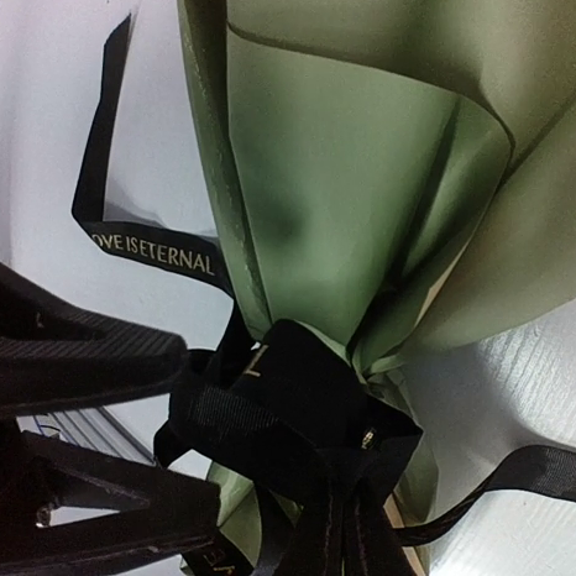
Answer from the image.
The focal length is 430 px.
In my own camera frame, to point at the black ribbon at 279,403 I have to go up.
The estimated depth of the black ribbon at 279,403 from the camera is 9.5 cm.
